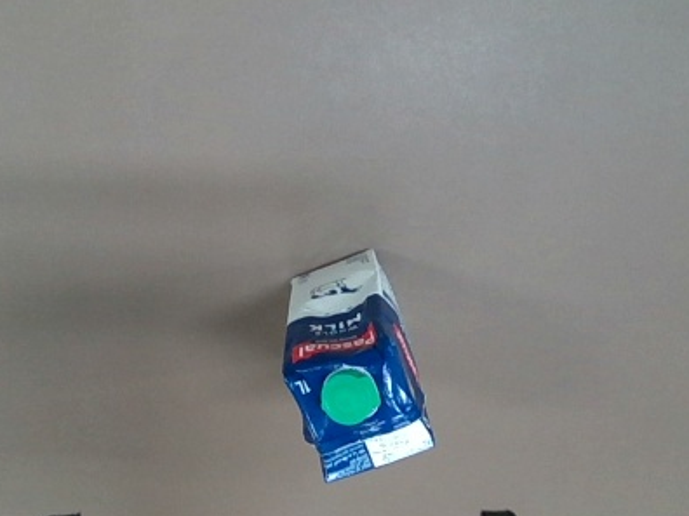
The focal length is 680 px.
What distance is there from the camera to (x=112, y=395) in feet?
1.944

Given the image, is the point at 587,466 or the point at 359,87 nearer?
the point at 359,87

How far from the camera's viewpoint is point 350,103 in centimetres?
54.5

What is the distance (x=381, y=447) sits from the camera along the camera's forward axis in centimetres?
39.0

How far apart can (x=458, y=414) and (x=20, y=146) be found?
439 millimetres

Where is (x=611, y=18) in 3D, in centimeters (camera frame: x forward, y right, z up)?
(53.7, 20.9, 18.8)

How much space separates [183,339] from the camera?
1.915ft

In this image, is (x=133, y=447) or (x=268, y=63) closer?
(x=268, y=63)

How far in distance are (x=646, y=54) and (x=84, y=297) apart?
1.655ft

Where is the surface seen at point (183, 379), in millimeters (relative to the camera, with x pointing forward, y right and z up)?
(591, -143, -108)

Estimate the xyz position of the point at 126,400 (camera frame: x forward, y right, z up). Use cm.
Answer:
(59.4, -19.6, -12.8)

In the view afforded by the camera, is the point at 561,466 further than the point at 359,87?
Yes

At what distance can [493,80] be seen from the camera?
1.786 feet

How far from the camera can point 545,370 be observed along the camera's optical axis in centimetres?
59.8

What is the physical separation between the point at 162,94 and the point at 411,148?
0.672 ft

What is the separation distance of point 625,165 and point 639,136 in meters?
0.026

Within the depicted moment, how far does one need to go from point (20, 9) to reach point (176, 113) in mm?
143

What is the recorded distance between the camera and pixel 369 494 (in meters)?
0.620

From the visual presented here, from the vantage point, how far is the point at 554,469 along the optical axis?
0.620 metres

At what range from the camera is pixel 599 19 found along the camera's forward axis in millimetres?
537

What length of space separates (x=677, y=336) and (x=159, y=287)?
454mm
